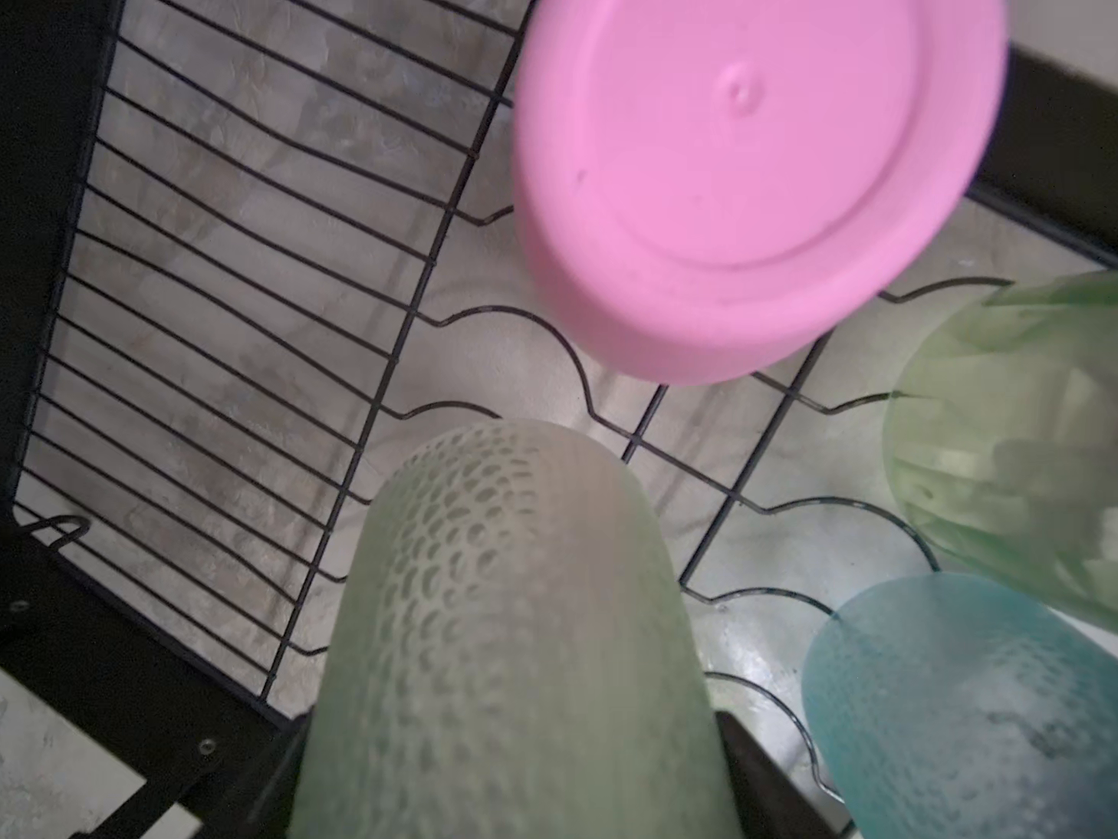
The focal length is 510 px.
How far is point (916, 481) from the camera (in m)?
0.15
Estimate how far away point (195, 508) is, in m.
0.24
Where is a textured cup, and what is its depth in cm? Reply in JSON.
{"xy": [1037, 793], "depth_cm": 9.8}
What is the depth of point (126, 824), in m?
0.16
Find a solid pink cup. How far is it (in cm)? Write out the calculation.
Position in the image: (751, 144)
Edge pixels: (514, 191), (962, 191)
Size in pixels = 962 - 514 = 448 px
True size ~ 5.5 cm
Depth = focal length * true size / size in pixels = 510 * 5.5 / 448 = 6.3 cm
